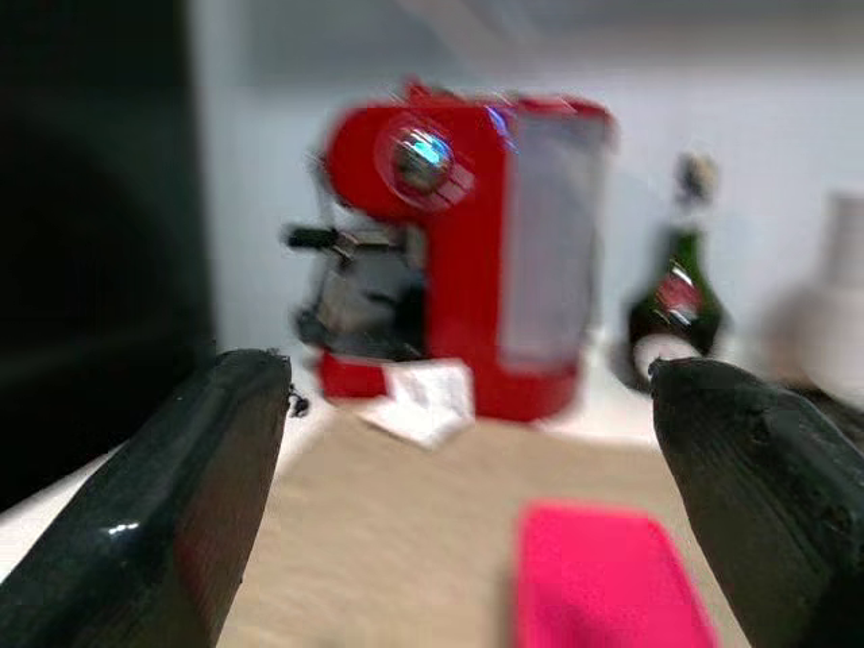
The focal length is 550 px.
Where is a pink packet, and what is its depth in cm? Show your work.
Pixel: (608, 582)
Endpoints: (516, 574), (686, 574)
Span in the image = 686 - 516 = 170 px
True span ≈ 6.3 cm
Depth = focal length · true span / span in the image = 550 · 6.3 / 170 = 20.4 cm
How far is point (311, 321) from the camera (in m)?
0.567
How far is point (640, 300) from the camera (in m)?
0.566
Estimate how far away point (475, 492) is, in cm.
38.1
